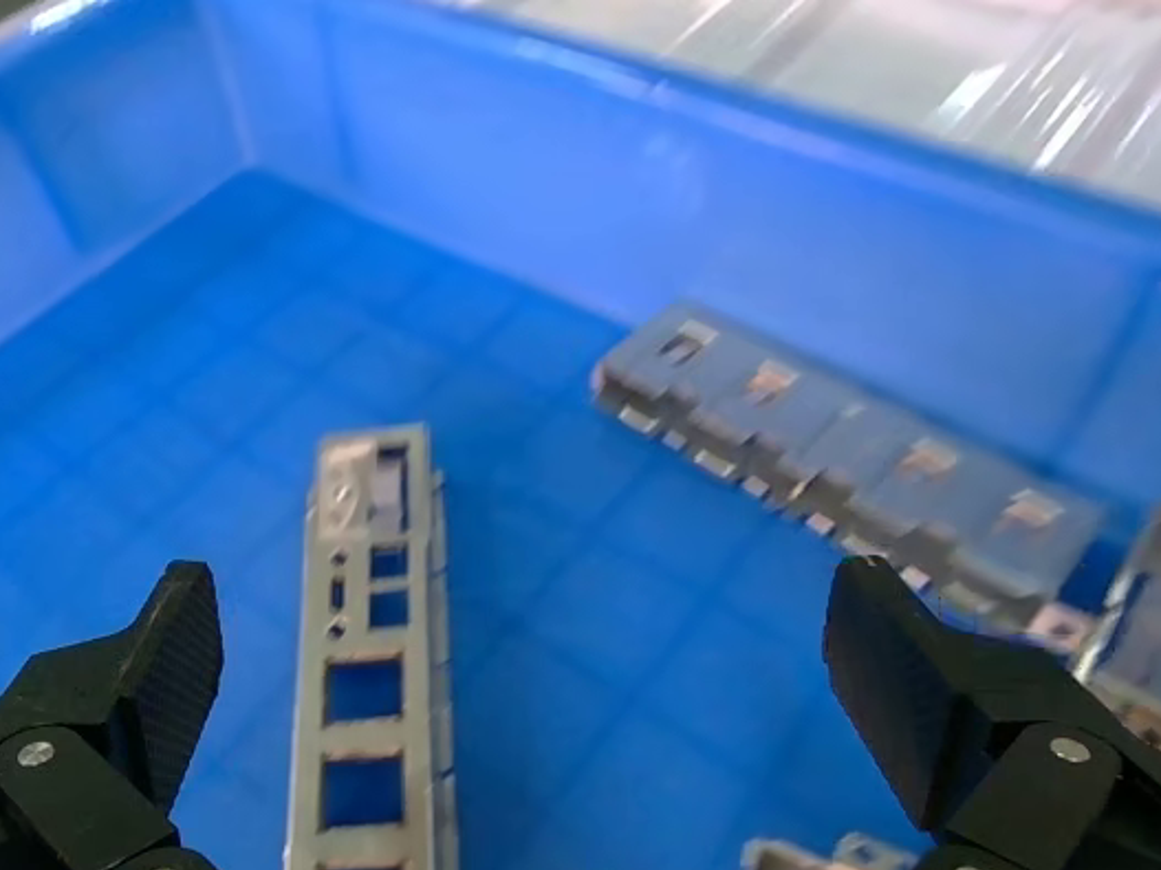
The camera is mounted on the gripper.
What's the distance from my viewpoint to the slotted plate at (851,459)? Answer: 8.9 in
